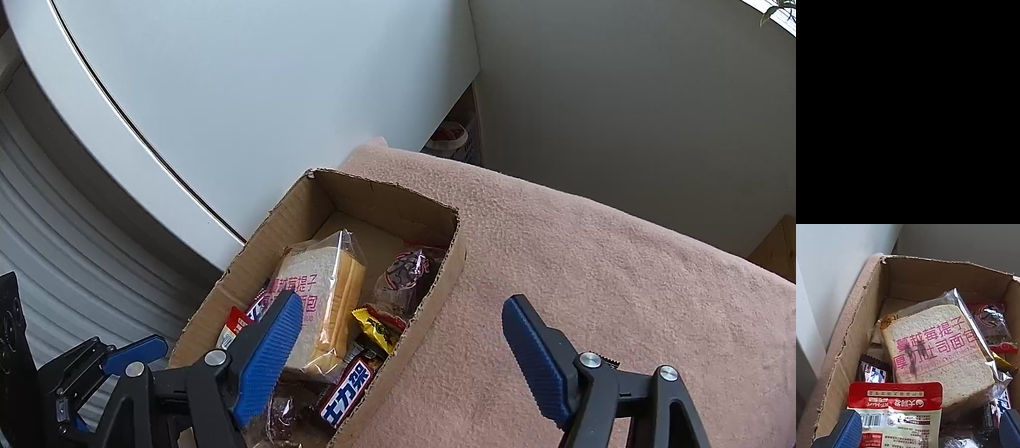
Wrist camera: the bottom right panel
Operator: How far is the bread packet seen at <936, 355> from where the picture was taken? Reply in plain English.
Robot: Depth: 0.209 metres.
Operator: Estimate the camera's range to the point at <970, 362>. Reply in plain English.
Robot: Roughly 0.199 metres from the viewpoint.
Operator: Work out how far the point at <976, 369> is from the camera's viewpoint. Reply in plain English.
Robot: Around 0.195 metres.
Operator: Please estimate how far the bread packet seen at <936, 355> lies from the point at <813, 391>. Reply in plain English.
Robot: Roughly 0.132 metres in a straight line.
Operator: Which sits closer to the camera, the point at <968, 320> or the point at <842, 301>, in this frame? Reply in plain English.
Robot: the point at <968, 320>
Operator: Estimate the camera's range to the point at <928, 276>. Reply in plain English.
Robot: It's roughly 0.294 metres from the lens.
